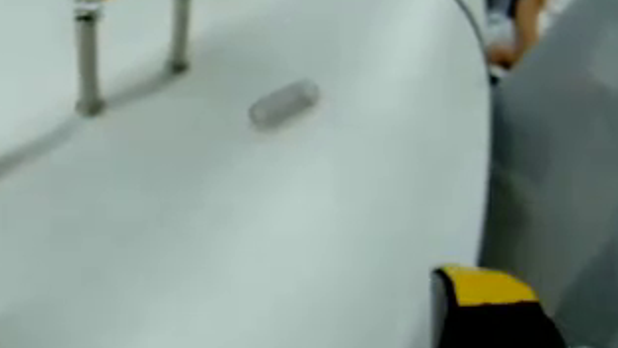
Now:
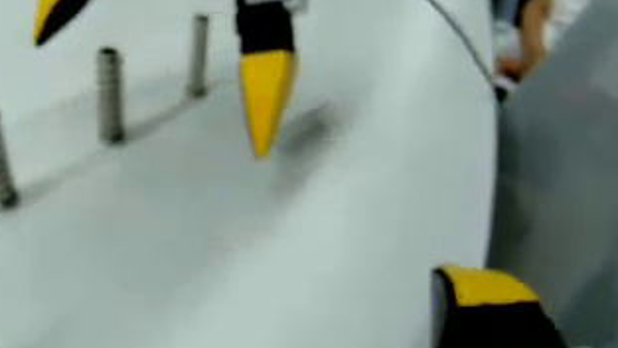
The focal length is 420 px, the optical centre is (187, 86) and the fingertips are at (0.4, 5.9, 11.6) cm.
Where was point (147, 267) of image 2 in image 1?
[121, 243]
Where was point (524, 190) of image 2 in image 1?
[518, 182]
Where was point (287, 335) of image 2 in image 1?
[273, 322]
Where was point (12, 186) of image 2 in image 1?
out of view
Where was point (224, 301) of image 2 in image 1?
[204, 284]
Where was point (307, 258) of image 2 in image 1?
[293, 241]
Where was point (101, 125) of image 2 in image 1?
[79, 96]
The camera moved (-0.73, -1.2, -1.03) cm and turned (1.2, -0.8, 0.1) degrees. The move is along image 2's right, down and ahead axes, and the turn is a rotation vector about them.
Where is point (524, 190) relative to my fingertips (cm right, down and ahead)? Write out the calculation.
Match in image 1: (518, 182)
Lens distortion: too large to triangulate
Depth by eye ~ 20.7 cm
Right of the camera ~ 22.4 cm
Down from the camera ~ 6.9 cm
Offset = (right, down, depth) - fingertips = (22.4, 6.9, 20.7) - (0.4, 5.9, 11.6) = (22.0, 1.0, 9.1) cm
Between the fingers? no
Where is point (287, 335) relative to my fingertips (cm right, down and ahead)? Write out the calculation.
Match in image 1: (273, 322)
Lens distortion: too large to triangulate
Depth by eye ~ 14.2 cm
Right of the camera ~ 3.9 cm
Down from the camera ~ 9.8 cm
Offset = (right, down, depth) - fingertips = (3.9, 9.8, 14.2) - (0.4, 5.9, 11.6) = (3.5, 3.9, 2.6) cm
Between the fingers? no
